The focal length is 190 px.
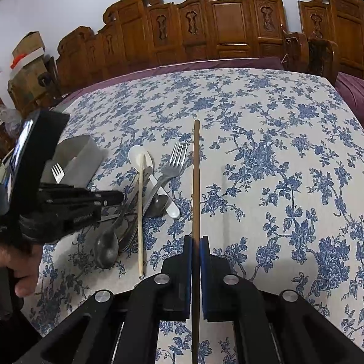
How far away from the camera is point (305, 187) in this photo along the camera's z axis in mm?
210

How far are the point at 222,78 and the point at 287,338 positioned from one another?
578mm

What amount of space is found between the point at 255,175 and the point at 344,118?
286mm

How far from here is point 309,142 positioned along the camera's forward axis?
0.257 m

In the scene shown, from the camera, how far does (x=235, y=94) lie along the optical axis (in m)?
0.405

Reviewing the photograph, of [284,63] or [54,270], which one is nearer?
[54,270]

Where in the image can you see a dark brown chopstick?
(196,173)

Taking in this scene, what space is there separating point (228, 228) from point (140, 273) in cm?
11.2

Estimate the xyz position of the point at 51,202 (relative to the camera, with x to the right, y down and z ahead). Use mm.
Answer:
(-119, 16, 142)

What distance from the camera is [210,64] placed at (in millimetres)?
943

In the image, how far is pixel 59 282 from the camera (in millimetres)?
203

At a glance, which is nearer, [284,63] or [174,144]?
[174,144]

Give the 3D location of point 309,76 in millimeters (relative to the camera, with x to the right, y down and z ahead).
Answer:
(397, -349, 435)

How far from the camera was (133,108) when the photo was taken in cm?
47.5

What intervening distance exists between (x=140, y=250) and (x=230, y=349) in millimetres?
148

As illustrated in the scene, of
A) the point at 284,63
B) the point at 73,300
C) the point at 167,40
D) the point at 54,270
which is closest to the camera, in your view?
the point at 73,300

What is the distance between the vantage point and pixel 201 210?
22.8 cm

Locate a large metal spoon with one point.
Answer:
(106,245)

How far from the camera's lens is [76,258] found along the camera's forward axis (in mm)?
223
